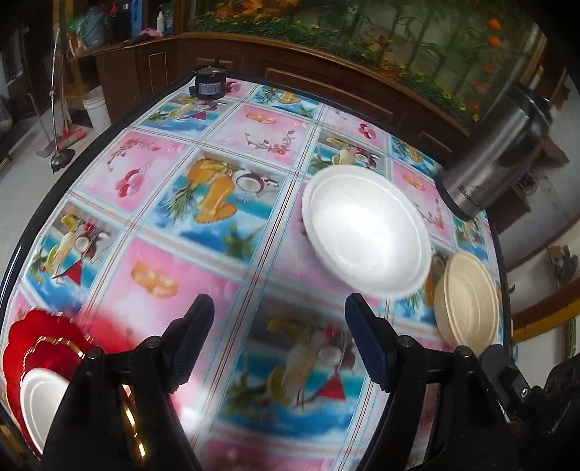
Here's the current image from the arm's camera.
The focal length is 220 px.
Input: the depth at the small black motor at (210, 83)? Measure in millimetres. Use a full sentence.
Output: From the lens, the small black motor at (210, 83) is about 318 mm away.
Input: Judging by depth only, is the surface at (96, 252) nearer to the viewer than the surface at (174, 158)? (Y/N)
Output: Y
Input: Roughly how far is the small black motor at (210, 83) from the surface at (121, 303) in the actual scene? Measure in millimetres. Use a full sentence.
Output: The small black motor at (210, 83) and the surface at (121, 303) sit about 371 mm from each other.
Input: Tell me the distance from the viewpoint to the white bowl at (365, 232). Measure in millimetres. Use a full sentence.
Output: Seen from the camera, the white bowl at (365, 232) lies at a depth of 256 mm.
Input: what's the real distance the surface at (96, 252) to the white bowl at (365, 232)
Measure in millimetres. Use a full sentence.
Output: The distance of the surface at (96, 252) from the white bowl at (365, 232) is about 313 mm.
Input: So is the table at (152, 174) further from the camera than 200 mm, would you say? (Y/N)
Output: Y
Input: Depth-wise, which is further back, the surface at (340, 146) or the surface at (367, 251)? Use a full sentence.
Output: When the surface at (340, 146) and the surface at (367, 251) are compared by camera distance, the farther is the surface at (340, 146).
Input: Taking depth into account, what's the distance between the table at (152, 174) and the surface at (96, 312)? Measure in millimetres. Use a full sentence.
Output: The surface at (96, 312) lies at a distance from the table at (152, 174) of about 179 mm.
